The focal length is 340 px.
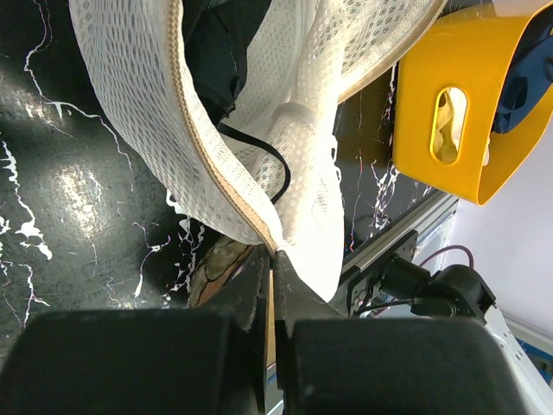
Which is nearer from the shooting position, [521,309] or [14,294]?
[14,294]

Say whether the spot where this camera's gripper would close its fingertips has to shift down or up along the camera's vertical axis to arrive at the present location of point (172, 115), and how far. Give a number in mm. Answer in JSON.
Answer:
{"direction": "up", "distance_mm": 49}

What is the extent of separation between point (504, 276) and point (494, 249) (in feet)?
0.214

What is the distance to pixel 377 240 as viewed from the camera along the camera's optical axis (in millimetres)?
514

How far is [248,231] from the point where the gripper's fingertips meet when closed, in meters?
0.023

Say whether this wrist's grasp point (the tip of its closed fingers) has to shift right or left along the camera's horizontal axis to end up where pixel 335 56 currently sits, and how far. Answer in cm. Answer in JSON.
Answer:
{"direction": "right", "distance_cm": 3.3}

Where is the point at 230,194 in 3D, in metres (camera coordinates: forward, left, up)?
(0.116, 0.016, 0.005)

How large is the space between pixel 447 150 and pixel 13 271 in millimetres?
401

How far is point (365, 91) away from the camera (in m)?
0.359

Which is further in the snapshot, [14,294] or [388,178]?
[388,178]

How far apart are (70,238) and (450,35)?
15.06 inches

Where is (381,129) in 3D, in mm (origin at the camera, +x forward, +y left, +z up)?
(409, -126, 99)

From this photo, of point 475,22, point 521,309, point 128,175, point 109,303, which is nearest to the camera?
point 128,175

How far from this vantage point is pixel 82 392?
0.030 m

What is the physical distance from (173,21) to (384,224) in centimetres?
47.0

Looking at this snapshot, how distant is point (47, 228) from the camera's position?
0.190 metres

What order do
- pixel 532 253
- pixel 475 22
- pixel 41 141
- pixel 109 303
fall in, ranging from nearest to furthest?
pixel 41 141
pixel 109 303
pixel 475 22
pixel 532 253

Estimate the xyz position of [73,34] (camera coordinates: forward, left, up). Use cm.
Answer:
(16.8, 10.3, 8.9)

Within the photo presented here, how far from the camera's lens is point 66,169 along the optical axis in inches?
7.34

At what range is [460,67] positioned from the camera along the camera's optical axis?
32.6 centimetres

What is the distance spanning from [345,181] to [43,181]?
29.6cm

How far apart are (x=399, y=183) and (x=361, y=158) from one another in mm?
130

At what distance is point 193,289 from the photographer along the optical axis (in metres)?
0.236

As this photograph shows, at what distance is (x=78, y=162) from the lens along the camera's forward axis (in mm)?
190

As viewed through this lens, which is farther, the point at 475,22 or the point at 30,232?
the point at 475,22

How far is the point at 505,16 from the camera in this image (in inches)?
12.36

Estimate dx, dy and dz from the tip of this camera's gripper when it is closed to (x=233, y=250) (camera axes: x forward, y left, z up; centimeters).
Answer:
(7.8, 2.8, -0.7)
